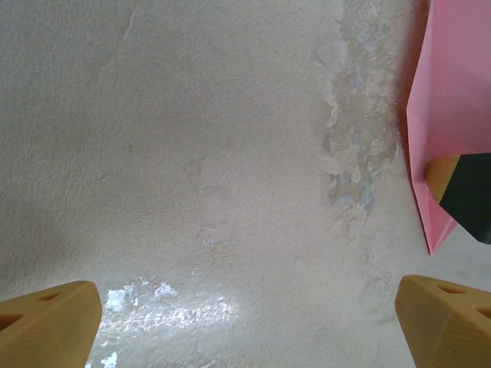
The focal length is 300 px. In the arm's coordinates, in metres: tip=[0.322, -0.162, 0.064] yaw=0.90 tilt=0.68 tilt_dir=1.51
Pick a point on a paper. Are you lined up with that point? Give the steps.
Paper: at (449, 105)
Going straight down, the gripper lands at: (185, 250)
Offset right in the picture ~ 0.215 m
Offset up in the picture ~ 0.083 m
Picture right, in the arm's axes = (cos(yaw), sin(yaw)) = (cos(0.90), sin(0.90)) = (0.622, 0.783)
Picture up, in the arm's axes = (-sin(yaw), cos(yaw)) = (-0.783, 0.622)
Move = offset right * picture right + offset up * picture up = 0.215 * (0.622, 0.783) + 0.083 * (-0.783, 0.622) = (0.069, 0.220) m
Target = tip + move = (0.322, -0.162) + (0.069, 0.220) = (0.391, 0.058) m
Length of the move = sqrt(0.069**2 + 0.220**2) = 0.231 m
Lined up (within 0.02 m)? 0.231 >= 0.02, so no
